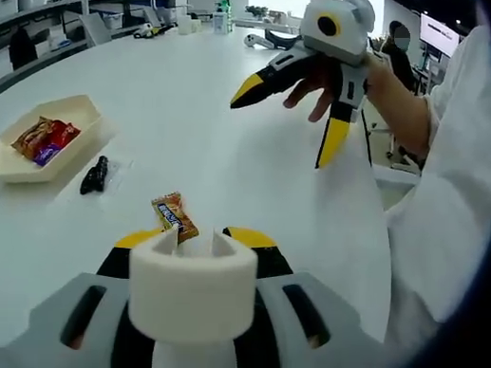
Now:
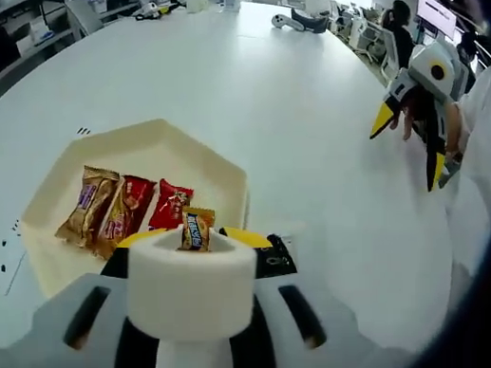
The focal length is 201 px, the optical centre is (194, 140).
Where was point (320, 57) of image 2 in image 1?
hidden
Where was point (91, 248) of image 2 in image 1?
[23, 151]
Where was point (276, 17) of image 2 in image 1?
[248, 36]
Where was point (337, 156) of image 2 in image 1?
[206, 127]
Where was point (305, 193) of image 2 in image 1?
[153, 143]
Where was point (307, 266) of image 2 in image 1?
[120, 187]
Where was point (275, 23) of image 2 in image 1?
[247, 42]
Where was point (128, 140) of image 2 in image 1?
[67, 106]
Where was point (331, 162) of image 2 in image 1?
[196, 130]
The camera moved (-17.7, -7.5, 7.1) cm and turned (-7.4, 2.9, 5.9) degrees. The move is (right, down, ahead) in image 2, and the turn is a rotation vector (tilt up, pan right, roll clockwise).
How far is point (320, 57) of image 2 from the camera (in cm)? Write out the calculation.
In image 1: hidden, so can't triangulate
Depth ≈ 42.6 cm
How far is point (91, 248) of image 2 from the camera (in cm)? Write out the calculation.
In image 1: (23, 151)
Lens distortion: too large to triangulate
Depth ≈ 13.5 cm
